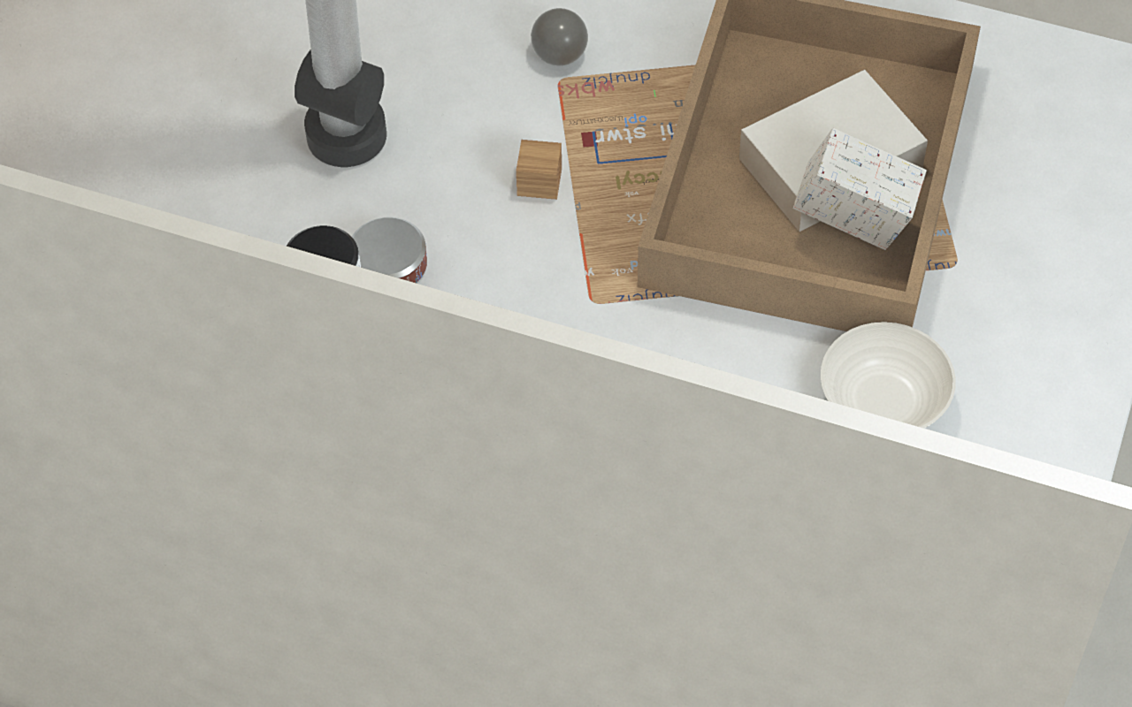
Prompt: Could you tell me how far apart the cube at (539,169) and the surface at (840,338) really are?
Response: about 0.39m

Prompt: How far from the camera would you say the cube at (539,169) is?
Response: about 2.63m

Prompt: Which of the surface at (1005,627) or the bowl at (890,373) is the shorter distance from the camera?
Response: the surface at (1005,627)

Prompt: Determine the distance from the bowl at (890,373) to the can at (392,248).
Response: about 0.55m

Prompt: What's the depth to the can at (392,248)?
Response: about 2.58m

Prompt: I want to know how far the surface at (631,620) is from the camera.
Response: about 2.43m

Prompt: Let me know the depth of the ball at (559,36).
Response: about 2.72m

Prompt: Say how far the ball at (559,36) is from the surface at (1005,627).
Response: about 0.92m

